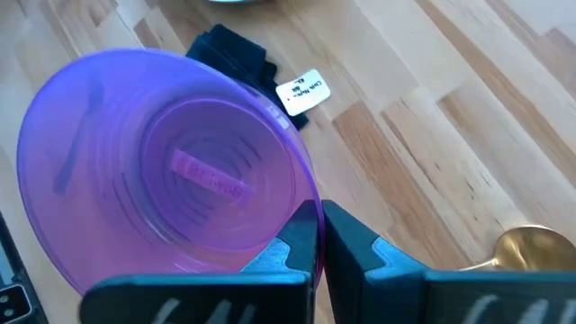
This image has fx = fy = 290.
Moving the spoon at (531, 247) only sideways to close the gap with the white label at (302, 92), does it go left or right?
Left.
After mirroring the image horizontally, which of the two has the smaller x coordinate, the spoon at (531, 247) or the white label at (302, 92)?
The spoon.
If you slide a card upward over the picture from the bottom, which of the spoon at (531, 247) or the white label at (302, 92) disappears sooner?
The spoon.
